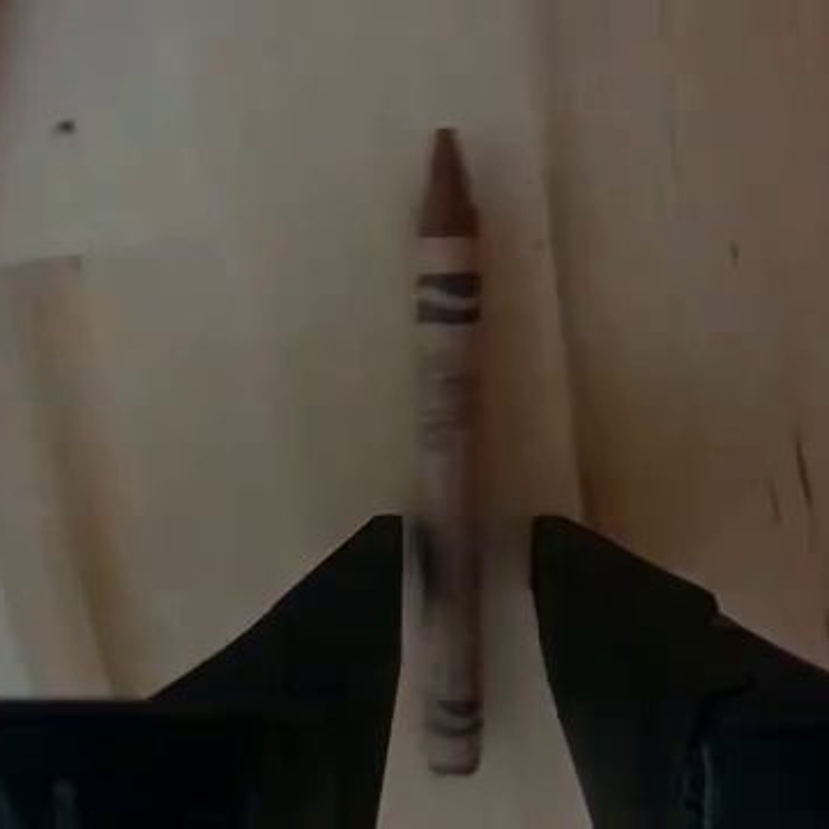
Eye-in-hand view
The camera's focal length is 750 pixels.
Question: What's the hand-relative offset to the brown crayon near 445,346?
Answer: Left 1 centimetre, up 3 centimetres and forward 0 centimetres.

